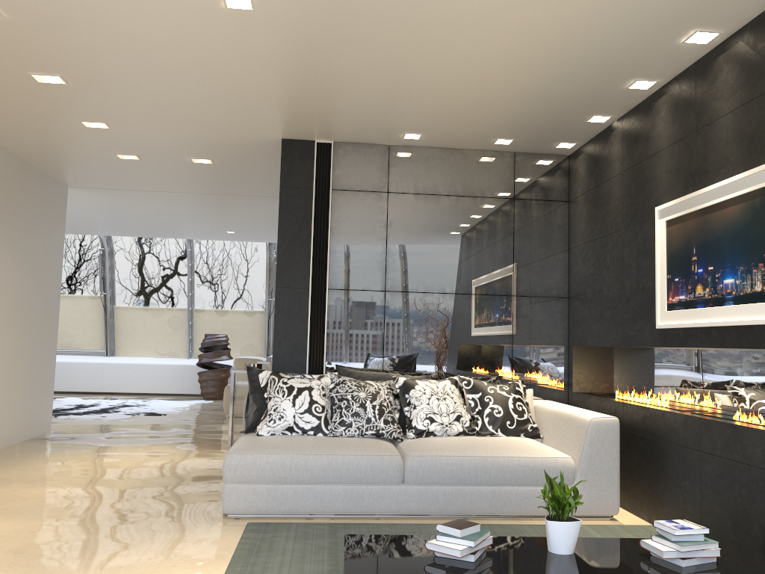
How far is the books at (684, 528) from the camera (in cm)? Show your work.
Opposite edges: (657, 527), (707, 527)
Physical size ≈ 22.9 cm
Size in pixels = 707 - 657 = 50 px
Focal length ≈ 660 px
Depth = focal length * physical size / size in pixels = 660 * 22.9 / 50 = 302.3 cm
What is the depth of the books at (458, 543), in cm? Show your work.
Opposite edges: (425, 542), (483, 554)
Physical size ≈ 26.6 cm
Size in pixels = sqrt((483 - 425)^2 + (554 - 542)^2) = 59 px
Depth = focal length * physical size / size in pixels = 660 * 26.6 / 59 = 297.6 cm
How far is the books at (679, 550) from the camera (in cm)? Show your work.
Opposite edges: (640, 545), (719, 554)
Physical size ≈ 36.5 cm
Size in pixels = sqrt((719 - 640)^2 + (554 - 545)^2) = 80 px
Depth = focal length * physical size / size in pixels = 660 * 36.5 / 80 = 301.1 cm
